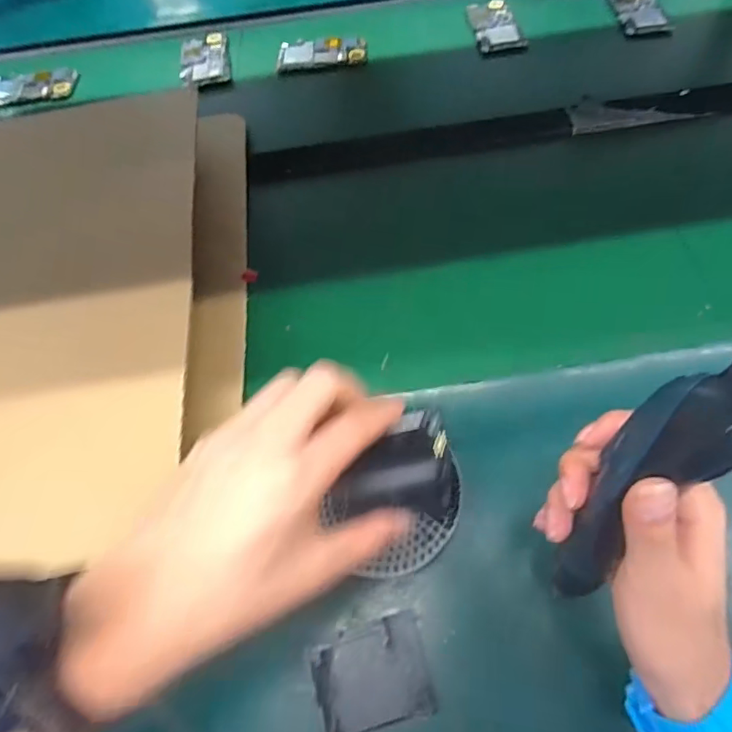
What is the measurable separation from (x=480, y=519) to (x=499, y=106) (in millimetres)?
596

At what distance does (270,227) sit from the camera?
21.97 inches

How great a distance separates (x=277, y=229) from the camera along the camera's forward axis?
559 millimetres

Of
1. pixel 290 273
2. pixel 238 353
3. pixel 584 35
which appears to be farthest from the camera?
pixel 584 35

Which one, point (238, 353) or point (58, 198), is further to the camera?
point (58, 198)

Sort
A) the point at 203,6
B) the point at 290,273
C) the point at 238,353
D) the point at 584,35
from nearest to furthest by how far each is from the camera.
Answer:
the point at 238,353 < the point at 290,273 < the point at 584,35 < the point at 203,6

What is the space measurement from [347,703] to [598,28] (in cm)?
81.4

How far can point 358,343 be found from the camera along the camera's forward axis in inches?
18.92

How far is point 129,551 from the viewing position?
246 millimetres

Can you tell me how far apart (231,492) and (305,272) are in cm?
34.8

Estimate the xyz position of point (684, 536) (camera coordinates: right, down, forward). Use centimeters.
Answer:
(14.9, 8.0, 22.6)

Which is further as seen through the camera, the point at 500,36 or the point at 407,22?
the point at 407,22

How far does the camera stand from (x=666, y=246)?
1.521 ft

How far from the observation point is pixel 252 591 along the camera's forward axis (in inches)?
9.28

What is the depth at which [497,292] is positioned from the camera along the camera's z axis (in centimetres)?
46.6

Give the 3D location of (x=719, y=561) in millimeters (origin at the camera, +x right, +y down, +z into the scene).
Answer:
(173, 95, 235)

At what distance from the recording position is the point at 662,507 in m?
0.199

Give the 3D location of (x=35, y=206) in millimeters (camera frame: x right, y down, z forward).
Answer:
(-361, -179, 578)

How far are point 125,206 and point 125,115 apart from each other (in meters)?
0.109

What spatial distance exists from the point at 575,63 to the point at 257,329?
0.585 meters

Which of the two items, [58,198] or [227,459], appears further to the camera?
[58,198]

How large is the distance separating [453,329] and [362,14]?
56.9 cm

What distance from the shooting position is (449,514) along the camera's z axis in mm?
371
